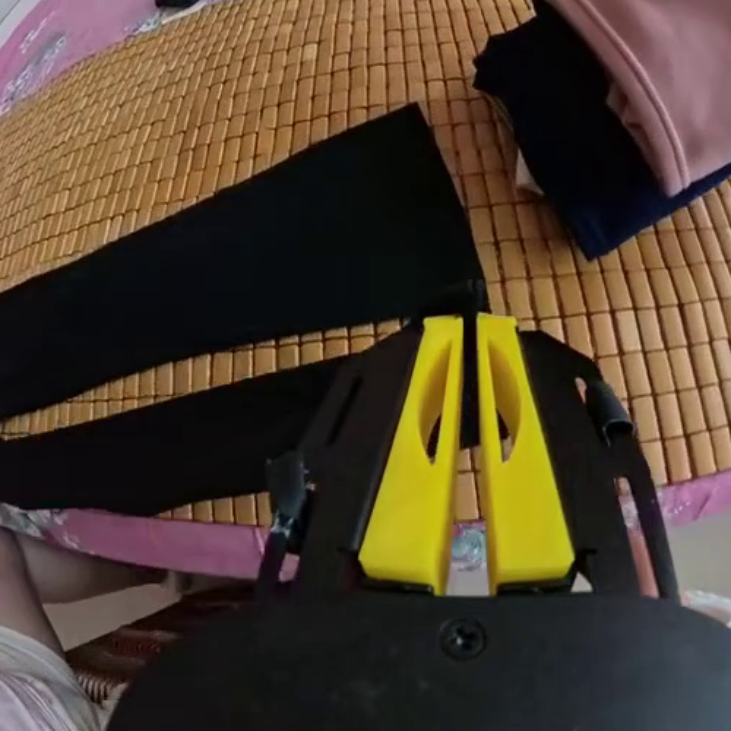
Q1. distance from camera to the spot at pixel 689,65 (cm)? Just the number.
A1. 15.8

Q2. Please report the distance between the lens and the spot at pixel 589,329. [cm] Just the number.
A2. 32.4

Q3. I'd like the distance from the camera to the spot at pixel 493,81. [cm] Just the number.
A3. 31.2

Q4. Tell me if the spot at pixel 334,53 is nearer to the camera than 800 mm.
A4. yes

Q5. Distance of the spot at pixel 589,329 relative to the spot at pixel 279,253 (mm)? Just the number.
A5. 311

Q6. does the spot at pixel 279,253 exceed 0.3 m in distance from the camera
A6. yes

